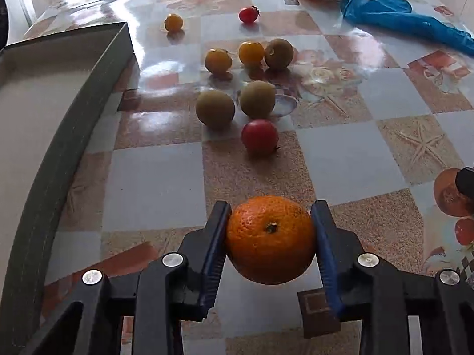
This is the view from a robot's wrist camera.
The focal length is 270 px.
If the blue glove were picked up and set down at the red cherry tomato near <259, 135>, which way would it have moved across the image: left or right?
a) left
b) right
a
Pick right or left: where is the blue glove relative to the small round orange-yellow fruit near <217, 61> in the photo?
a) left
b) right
b
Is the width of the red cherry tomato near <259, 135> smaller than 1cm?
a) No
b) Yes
a
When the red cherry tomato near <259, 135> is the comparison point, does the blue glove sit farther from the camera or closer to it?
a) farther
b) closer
a
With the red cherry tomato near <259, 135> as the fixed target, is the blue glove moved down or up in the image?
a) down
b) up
a
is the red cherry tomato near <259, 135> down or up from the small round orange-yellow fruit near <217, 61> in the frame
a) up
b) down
b
